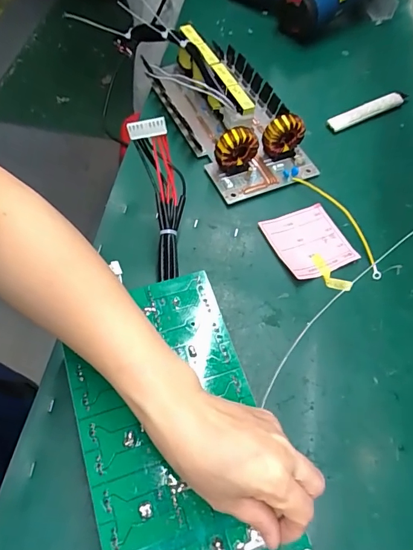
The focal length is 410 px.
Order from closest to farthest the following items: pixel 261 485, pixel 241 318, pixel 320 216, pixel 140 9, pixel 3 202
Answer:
1. pixel 261 485
2. pixel 3 202
3. pixel 241 318
4. pixel 320 216
5. pixel 140 9

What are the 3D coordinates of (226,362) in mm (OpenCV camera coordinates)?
(16, 70, 332)

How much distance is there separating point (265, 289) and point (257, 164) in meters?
0.163

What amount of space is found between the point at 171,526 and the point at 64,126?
151.3 cm

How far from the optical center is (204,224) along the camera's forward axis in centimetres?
47.1

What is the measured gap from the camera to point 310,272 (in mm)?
442

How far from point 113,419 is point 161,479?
0.054 meters

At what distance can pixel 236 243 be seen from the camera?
1.508 ft

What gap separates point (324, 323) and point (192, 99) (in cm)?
34.4

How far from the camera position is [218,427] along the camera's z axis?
0.247 meters

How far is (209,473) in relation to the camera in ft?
0.767

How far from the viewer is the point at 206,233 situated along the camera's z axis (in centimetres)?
46.7

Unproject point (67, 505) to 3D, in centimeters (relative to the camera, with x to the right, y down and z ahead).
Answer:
(-11.0, 18.2, 32.7)

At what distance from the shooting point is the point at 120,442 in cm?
29.8

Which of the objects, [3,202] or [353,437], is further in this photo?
[353,437]

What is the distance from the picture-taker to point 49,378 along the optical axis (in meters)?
0.372

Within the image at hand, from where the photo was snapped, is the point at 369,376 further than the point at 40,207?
Yes

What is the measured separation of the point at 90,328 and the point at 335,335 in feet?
0.823

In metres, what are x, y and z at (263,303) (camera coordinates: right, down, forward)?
(0.058, 0.029, 0.422)

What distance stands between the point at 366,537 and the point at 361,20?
0.745 metres

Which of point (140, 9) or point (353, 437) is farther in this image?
point (140, 9)

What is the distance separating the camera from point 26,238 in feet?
0.858

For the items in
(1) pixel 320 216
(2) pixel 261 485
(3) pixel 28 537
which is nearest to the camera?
(2) pixel 261 485
